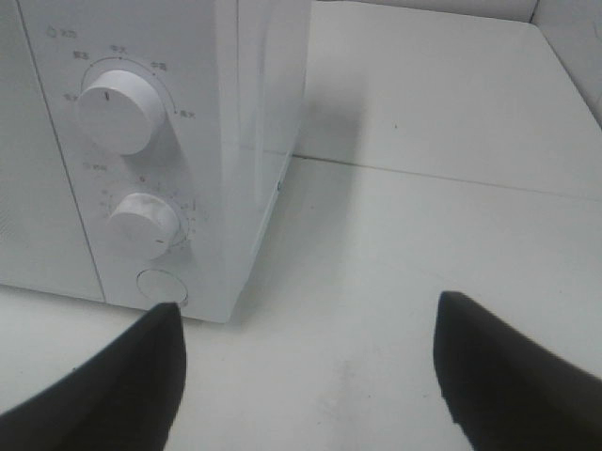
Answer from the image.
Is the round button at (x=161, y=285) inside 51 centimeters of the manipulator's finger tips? Yes.
